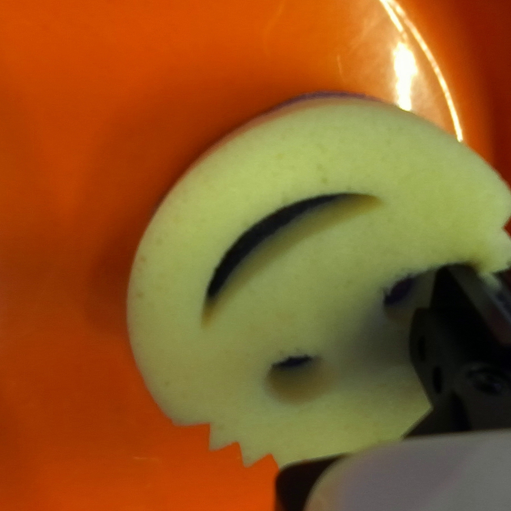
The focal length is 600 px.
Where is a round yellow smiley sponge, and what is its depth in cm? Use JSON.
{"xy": [340, 199], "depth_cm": 14.5}
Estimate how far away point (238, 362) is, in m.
0.161
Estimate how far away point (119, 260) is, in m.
0.182
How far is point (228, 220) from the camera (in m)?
0.143
